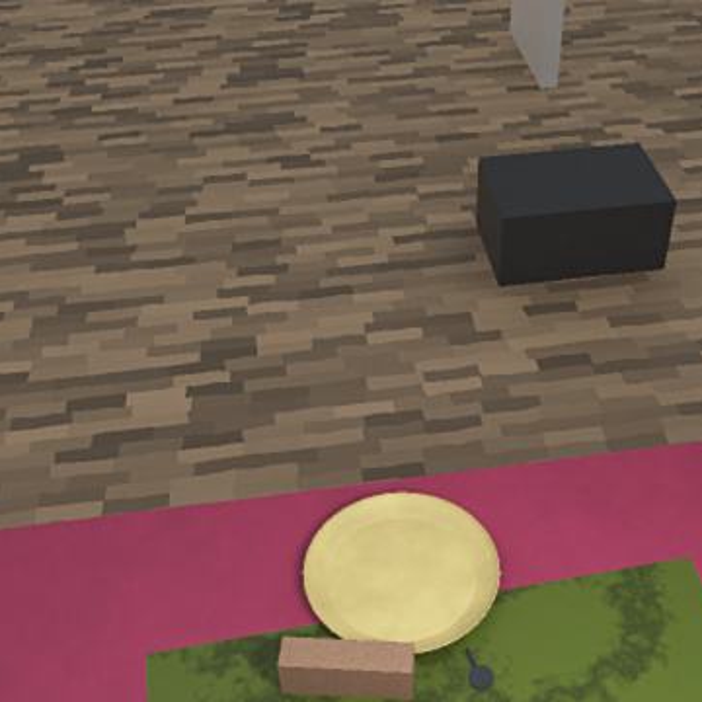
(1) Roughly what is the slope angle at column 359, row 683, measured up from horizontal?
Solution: 90°
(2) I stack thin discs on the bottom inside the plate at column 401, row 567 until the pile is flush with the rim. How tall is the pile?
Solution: 18 mm
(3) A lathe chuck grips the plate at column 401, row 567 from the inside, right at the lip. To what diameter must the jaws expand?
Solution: 232 mm
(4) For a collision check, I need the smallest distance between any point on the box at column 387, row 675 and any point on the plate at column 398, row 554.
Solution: 7 mm
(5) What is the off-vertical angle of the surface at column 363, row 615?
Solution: 90°
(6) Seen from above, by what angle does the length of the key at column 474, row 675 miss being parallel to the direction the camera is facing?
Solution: 35°
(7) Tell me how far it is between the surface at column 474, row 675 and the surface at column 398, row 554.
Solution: 188 mm
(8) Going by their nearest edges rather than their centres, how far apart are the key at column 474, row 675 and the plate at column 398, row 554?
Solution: 15 mm
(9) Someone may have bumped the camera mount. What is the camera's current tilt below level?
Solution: 41°
